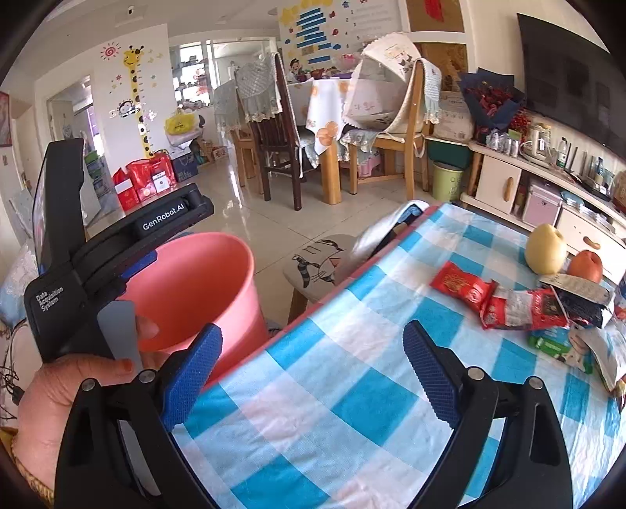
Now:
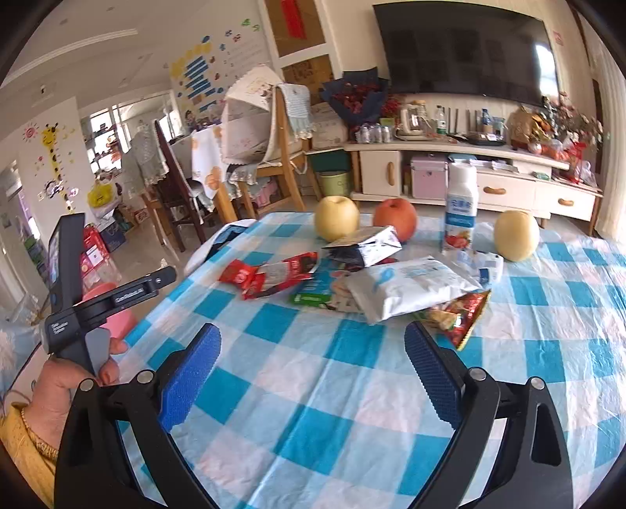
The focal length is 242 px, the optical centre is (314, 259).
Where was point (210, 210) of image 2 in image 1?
[314, 165]
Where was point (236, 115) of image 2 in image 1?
[363, 75]
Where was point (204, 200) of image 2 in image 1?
[310, 153]
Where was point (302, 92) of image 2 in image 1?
[437, 74]
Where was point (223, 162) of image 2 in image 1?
[342, 120]
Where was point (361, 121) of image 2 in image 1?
[491, 126]
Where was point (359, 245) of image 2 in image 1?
[603, 307]
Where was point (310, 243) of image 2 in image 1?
[515, 266]
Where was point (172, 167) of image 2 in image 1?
[284, 109]
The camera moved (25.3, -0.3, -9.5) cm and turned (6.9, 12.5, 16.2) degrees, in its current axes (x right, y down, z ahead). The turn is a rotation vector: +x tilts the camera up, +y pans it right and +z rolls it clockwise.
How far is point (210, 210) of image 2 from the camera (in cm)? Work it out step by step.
Same point in image 1: (314, 165)
Lens distortion: too large to triangulate
Depth by eye ≈ 144.8 cm
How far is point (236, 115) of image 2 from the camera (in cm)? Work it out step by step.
Same point in image 1: (363, 75)
Lens distortion: too large to triangulate
Depth by eye ≈ 130.6 cm
